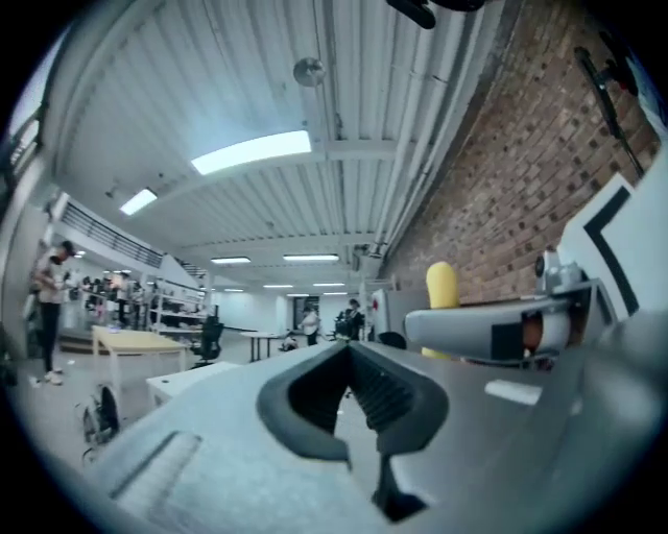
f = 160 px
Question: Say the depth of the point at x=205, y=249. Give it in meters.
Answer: The distance from the camera to the point at x=205, y=249 comes out to 3.06 m.

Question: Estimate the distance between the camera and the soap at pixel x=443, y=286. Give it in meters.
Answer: The range from the camera to the soap at pixel x=443, y=286 is 0.12 m.

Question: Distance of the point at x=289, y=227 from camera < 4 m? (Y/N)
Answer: Y

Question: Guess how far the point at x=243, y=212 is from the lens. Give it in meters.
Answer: The depth of the point at x=243, y=212 is 2.14 m.

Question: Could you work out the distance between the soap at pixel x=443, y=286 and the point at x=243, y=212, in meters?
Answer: A straight line from the soap at pixel x=443, y=286 to the point at x=243, y=212 would be 2.72 m long.

